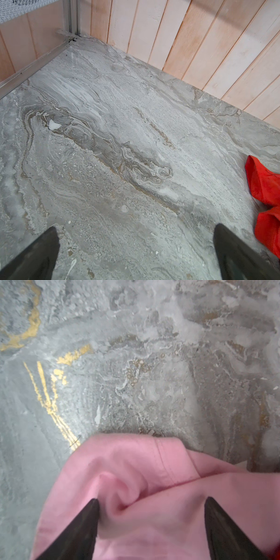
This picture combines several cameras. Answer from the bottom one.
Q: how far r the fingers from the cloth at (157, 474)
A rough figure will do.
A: ~0.02 m
